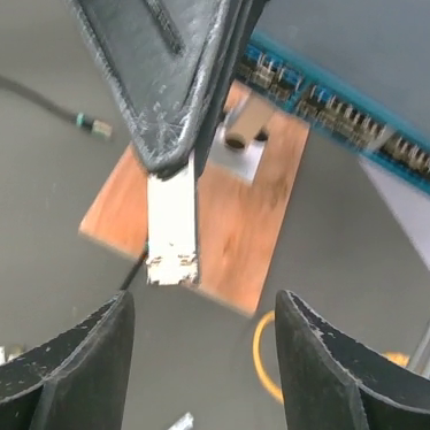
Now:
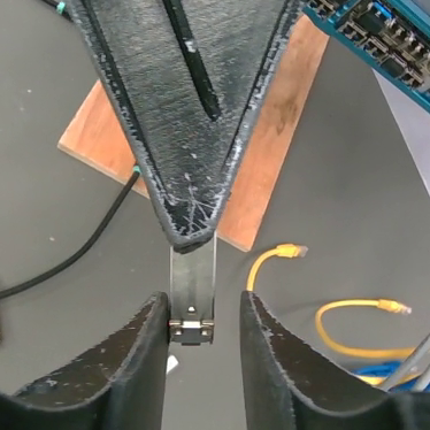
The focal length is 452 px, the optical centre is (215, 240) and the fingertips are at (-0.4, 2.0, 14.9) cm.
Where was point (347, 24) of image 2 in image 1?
[301, 103]
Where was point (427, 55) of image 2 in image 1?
[366, 120]
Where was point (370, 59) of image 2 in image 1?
[325, 128]
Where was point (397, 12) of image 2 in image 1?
[334, 90]
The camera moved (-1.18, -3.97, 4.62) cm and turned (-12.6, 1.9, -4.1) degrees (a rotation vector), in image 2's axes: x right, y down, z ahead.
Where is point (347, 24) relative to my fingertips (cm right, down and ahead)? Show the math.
In image 1: (301, 103)
Lens distortion: small
Without the rotation = (301, 103) rotated by (12.6, -1.9, 4.1) degrees = (307, -7)
Disparity in x = 307 - 347 = -40 px
Pixels from centre = 307 - 215 = 92 px
Depth = (focal length * move right - pixels from centre * move ahead) / disparity = (452 * (-1.18) - 92 * 4.62) / (-40) = (-533.36 - 425.04) / (-40) = -958.4 / (-40) = 24.0 cm
Right of the camera = (x - centre x) * depth / focal length = (347 - 215) * 24.0 / 452 = 7.0 cm
Down from the camera = (y - centre y) * depth / focal length = (24 - 240) * 24.0 / 452 = -11.5 cm
From the fingertips = (right, down, depth) - fingertips = (7.0, -11.5, 24.0) - (-0.4, 2.0, 14.9) = (7.4, -13.5, 9.1) cm
Would the fingertips close on that exact spot? no
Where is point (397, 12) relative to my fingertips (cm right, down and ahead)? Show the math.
In image 1: (334, 90)
Lens distortion: small
Without the rotation = (334, 90) rotated by (12.6, -1.9, 4.1) degrees = (345, -19)
Disparity in x = 345 - 397 = -52 px
Pixels from centre = 345 - 215 = 130 px
Depth = (focal length * move right - pixels from centre * move ahead) / disparity = (452 * (-1.18) - 130 * 4.62) / (-52) = (-533.36 - 600.6) / (-52) = -1133.96 / (-52) = 21.8 cm
Right of the camera ≈ 8.8 cm
Down from the camera ≈ -11.2 cm
From the fingertips = (right, down, depth) - fingertips = (8.8, -11.2, 21.8) - (-0.4, 2.0, 14.9) = (9.2, -13.2, 6.9) cm
Would the fingertips close on that exact spot? no
